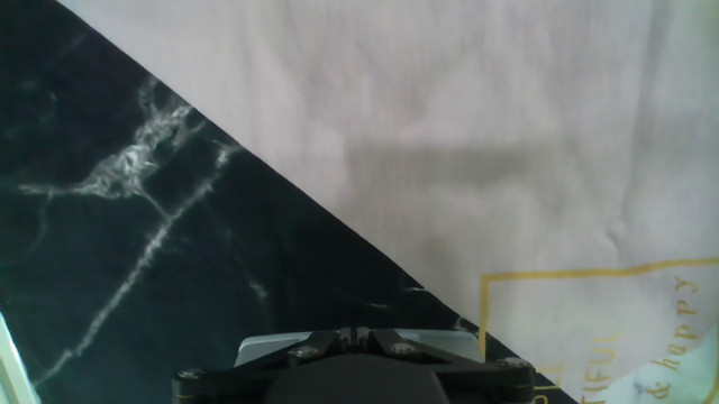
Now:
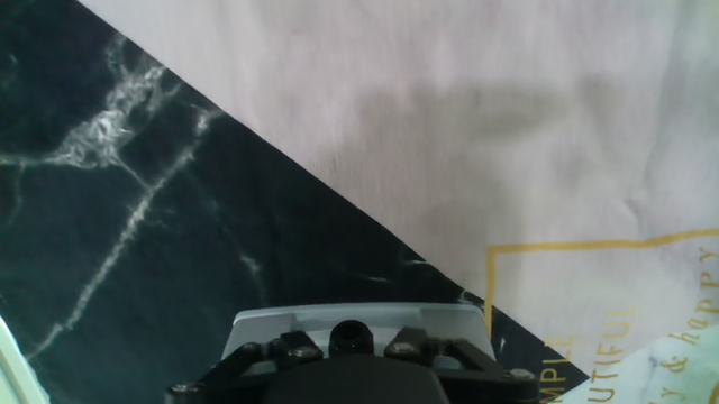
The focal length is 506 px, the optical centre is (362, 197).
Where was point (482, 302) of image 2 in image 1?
[477, 329]
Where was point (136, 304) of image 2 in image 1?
[146, 330]
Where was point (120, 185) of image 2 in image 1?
[141, 214]
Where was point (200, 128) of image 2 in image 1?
[220, 162]
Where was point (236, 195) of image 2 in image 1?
[249, 224]
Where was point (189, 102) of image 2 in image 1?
[211, 138]
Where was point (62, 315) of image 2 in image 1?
[73, 342]
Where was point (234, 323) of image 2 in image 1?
[240, 349]
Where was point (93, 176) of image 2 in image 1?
[117, 206]
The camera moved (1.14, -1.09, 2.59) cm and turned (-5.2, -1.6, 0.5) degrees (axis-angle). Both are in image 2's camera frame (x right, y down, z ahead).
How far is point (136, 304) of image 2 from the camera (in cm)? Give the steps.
In image 1: (146, 330)
Lens distortion: small
Corrected for the turn = (146, 330) rotated by (5.2, 1.6, -0.5) degrees = (167, 282)
Parallax in x = 167 − 136 = 31 px
Pixels from centre = 167 − 362 = -195 px
Depth = (focal length × move right − pixels from centre × move ahead) / parallax = (506 × 1.14 − (-195) × 2.59) / 31 = (576.84 − (-505.05)) / 31 = 1081.89 / 31 = 34.9 cm
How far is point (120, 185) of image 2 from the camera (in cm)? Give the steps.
In image 1: (141, 214)
Lens distortion: small
Corrected for the turn = (141, 214) rotated by (5.2, 1.6, -0.5) degrees = (157, 170)
Parallax in x = 157 − 120 = 37 px
Pixels from centre = 157 − 362 = -205 px
Depth = (focal length × move right − pixels from centre × move ahead) / parallax = (506 × 1.14 − (-205) × 2.59) / 37 = (576.84 − (-530.95)) / 37 = 1107.79 / 37 = 29.9 cm
